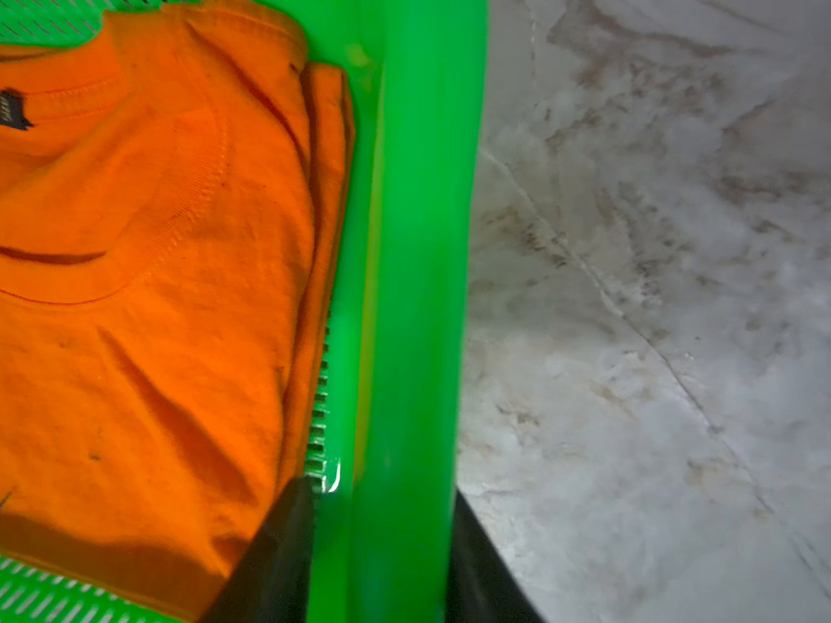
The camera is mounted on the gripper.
Input: Ignoring left-right and up-down, how far ahead of the fingers along the tool axis is the orange folded t-shirt located at (x=61, y=318)? Round it. Write numbers in words.
Output: Seven centimetres
Input: Which way and how far, horizontally and vertically, to line the fingers up with the orange folded t-shirt located at (x=61, y=318)? Round it. Write numbers in words.
Output: Twelve centimetres left and zero centimetres up
